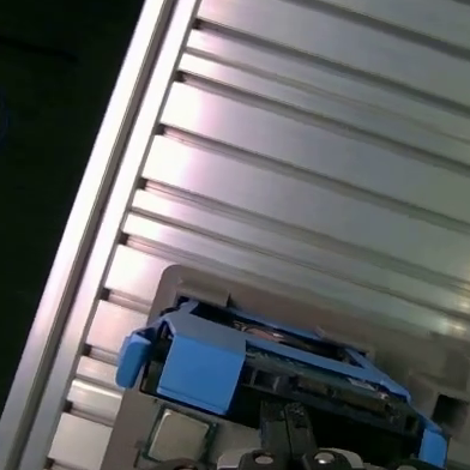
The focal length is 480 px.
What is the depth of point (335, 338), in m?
0.29
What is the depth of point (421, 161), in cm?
32.9
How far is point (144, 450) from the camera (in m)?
0.30
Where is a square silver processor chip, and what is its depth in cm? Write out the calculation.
Pixel: (179, 435)
Edge pixels: (153, 432), (205, 447)
Apparent size = √((205 - 153)² + (447 - 432)²) = 54 px
True size ≈ 3.4 cm
Distance = focal length · true size / apparent size = 480 · 3.4 / 54 = 30.2 cm
